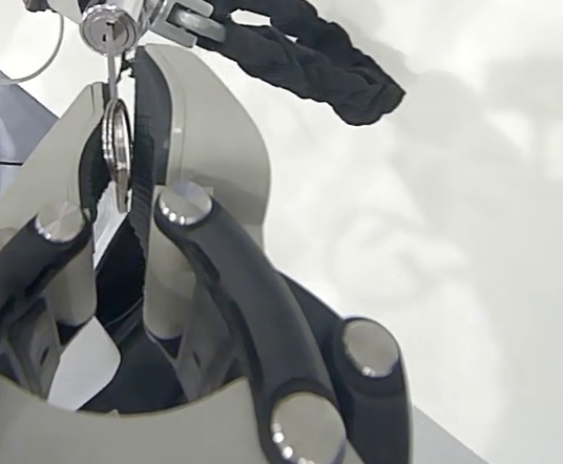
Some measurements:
What's the distance from my viewpoint to the point at 247,183?

3.9 inches

What's the distance from my viewpoint to the keyhole @ 111,33?

5.4 inches

What's the distance from my viewpoint to the key @ 116,140?

4.0 inches

What's the distance from my viewpoint to the point at 316,283?

17.1 inches

What's the distance from my viewpoint to the point at 19,141?

28.2 inches

What's the distance from my viewpoint to the point at 220,252?

3.1 inches

